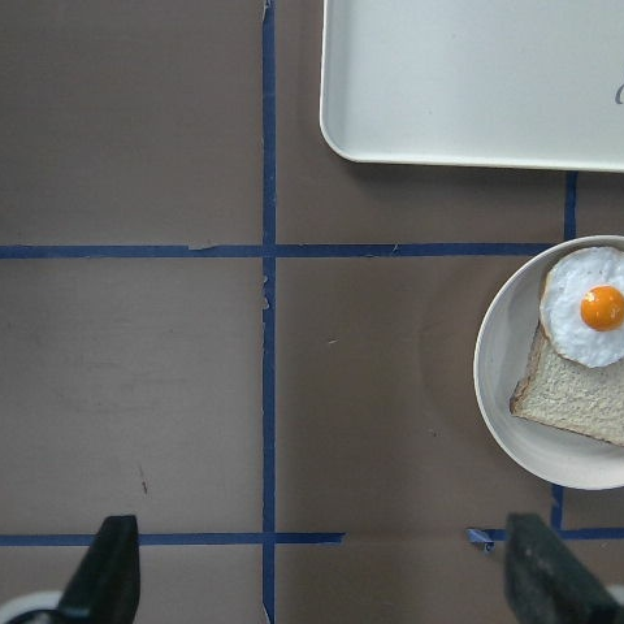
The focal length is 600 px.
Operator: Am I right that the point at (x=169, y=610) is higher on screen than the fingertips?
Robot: no
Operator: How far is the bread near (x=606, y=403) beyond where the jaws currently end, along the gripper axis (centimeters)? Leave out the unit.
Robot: 31.2
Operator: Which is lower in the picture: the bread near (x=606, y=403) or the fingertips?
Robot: the fingertips
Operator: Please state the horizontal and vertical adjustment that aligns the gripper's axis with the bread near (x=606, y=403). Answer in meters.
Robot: right by 0.250, down by 0.048
